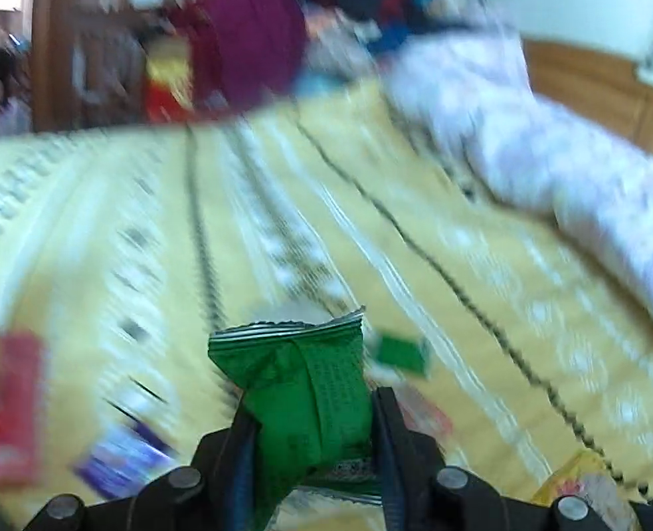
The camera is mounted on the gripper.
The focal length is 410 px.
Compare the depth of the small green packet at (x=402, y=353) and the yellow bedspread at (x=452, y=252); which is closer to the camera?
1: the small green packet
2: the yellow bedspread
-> 1
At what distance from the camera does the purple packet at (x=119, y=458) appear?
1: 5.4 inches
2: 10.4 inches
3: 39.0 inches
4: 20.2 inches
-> 2
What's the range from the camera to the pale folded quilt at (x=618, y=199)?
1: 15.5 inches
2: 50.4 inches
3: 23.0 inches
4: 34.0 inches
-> 3
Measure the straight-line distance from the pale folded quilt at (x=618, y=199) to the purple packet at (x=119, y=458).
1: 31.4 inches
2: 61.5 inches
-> 1
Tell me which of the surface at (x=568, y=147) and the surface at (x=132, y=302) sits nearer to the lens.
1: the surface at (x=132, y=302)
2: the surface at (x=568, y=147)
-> 1
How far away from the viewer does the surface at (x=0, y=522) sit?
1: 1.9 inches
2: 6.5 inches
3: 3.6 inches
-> 2
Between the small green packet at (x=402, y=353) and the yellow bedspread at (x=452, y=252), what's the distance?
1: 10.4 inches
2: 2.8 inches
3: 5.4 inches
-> 1
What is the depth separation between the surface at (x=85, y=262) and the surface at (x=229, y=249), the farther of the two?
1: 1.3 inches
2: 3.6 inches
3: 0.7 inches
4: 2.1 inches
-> 2
